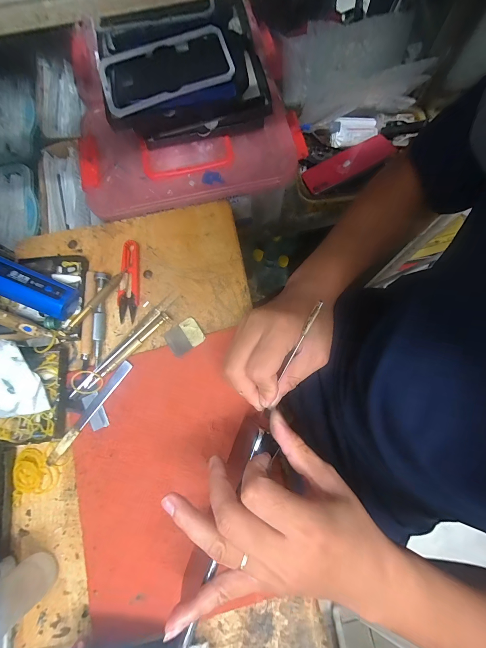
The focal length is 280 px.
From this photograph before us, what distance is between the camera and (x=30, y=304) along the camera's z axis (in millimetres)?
301

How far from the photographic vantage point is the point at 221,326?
1.073 ft

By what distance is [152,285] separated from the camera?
341mm

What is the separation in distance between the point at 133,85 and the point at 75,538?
545 millimetres

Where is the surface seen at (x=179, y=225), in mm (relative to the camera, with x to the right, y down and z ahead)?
(-81, -126, 358)

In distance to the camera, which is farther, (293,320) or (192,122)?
(192,122)

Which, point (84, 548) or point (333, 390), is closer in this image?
point (84, 548)

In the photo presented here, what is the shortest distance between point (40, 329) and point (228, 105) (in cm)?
36.5

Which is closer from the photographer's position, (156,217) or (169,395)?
(169,395)

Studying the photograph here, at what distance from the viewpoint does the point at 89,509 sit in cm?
28.1

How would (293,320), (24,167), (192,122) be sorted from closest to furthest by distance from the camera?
(293,320)
(192,122)
(24,167)

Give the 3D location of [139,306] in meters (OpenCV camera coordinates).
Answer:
(-0.123, -0.021, 0.334)

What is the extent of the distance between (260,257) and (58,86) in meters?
0.54

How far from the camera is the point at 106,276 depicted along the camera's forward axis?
330mm

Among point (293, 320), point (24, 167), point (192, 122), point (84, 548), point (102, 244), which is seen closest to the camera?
point (293, 320)

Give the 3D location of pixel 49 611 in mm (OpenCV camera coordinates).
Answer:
(-183, 272, 266)

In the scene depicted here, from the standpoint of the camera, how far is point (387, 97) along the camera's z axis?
0.44m

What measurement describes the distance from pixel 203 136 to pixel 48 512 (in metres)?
0.50

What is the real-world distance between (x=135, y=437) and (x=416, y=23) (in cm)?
78.3

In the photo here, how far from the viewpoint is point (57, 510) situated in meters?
0.28

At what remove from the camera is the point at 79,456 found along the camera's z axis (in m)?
0.29

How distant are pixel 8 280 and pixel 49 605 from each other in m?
0.32

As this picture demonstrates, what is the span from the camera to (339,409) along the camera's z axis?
428 millimetres
